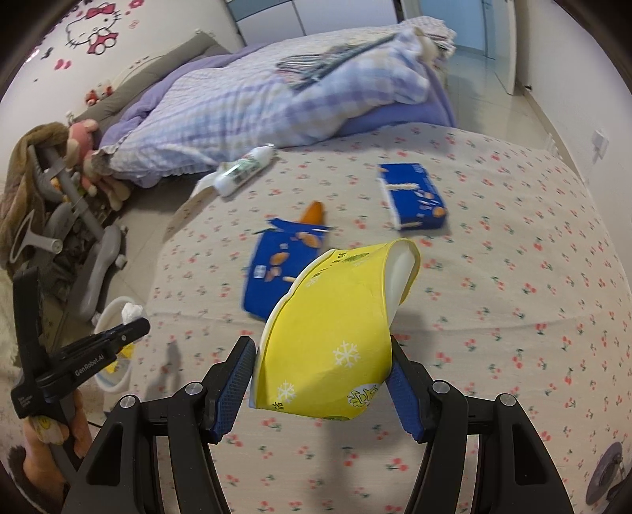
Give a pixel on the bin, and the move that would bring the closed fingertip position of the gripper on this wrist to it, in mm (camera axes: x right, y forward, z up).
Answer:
(115,316), offset (-422, 242, -43)

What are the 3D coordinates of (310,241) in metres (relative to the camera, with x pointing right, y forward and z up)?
(-0.007, 0.226, 0.035)

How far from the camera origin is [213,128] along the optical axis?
463 mm

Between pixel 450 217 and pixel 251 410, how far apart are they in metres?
0.291

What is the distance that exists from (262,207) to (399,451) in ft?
1.065

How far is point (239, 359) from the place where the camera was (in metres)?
0.090

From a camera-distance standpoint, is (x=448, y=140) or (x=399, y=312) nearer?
(x=399, y=312)

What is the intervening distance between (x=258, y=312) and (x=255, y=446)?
0.132 m

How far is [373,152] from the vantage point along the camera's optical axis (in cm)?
31.6

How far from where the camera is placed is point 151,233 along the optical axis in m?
0.966

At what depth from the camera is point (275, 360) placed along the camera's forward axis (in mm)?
99

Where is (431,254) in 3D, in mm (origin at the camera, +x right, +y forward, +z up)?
(113, 225, 24)

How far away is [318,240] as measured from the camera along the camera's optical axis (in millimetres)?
224

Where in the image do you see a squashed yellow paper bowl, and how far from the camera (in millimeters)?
(332, 328), 96 millimeters

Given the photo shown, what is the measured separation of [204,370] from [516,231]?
38.8 cm

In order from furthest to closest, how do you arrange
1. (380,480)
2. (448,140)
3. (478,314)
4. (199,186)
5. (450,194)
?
(199,186) → (448,140) → (450,194) → (478,314) → (380,480)

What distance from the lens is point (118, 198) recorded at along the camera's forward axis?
1.136 m

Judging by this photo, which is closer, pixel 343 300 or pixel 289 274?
pixel 343 300

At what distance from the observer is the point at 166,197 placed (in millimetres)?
1093
